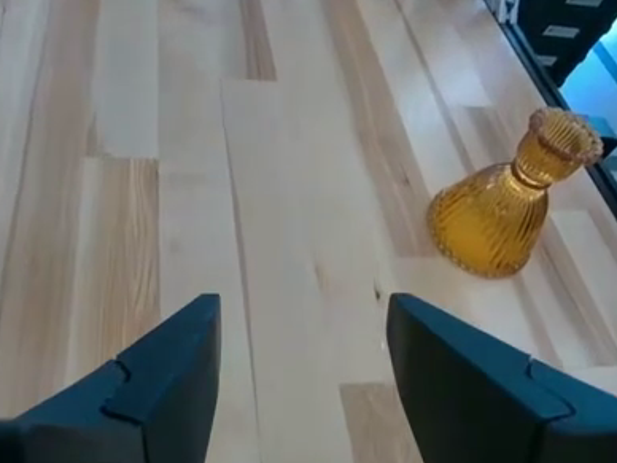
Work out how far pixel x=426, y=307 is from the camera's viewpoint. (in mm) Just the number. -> 100
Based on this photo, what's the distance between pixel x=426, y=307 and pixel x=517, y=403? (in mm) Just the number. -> 35
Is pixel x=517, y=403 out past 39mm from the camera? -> yep
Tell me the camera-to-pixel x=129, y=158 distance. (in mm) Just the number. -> 319
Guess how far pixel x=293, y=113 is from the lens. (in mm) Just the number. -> 379
